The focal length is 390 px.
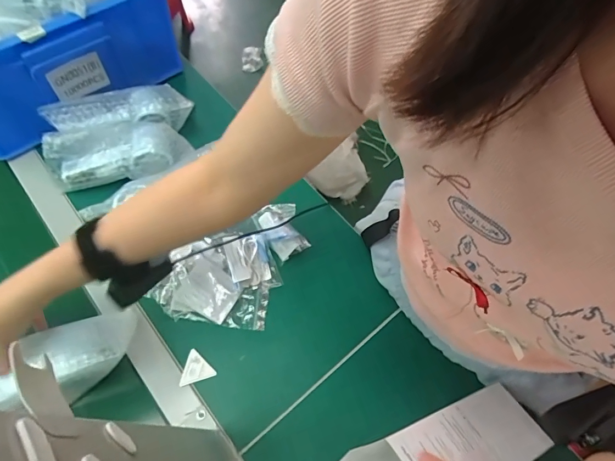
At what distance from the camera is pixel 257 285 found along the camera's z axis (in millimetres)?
521

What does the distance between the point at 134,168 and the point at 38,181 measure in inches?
5.89

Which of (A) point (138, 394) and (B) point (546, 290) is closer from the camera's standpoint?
(B) point (546, 290)

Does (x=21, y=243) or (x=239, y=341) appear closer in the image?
(x=239, y=341)

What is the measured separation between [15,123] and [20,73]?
0.083 meters

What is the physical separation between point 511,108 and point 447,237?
0.356ft

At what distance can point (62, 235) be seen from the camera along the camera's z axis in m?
0.555

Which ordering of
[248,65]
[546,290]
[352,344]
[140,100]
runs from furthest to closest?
1. [248,65]
2. [140,100]
3. [352,344]
4. [546,290]

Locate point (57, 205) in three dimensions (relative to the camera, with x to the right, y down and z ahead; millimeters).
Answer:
(-361, -36, 561)

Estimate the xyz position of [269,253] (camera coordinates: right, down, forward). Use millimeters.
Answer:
(-53, 32, 537)

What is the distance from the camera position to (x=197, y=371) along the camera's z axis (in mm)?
469

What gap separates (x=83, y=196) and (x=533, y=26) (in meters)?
0.614

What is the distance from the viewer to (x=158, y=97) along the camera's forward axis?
0.575 m

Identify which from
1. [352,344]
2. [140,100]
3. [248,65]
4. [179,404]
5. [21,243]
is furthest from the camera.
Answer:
[248,65]

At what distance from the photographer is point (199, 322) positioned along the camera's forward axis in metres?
0.496

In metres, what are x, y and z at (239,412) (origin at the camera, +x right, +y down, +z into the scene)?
(-0.079, 0.213, 0.455)

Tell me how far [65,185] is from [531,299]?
589 mm

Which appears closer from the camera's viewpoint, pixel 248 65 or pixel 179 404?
pixel 179 404

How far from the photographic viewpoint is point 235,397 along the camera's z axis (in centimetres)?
46.3

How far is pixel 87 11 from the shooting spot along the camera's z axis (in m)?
0.511

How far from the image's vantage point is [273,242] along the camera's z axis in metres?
0.536

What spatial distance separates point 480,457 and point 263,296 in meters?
0.296

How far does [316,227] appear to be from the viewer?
0.546m
